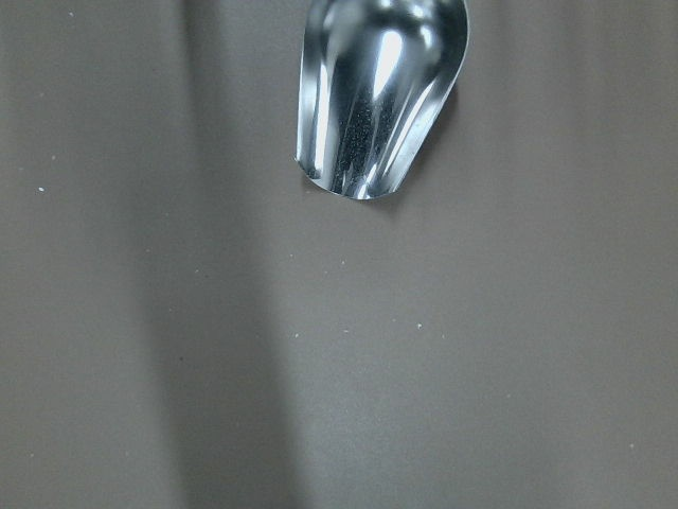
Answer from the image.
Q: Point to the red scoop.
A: can't see any red scoop
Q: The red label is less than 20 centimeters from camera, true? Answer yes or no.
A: not in the image
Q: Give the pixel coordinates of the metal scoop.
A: 377,97
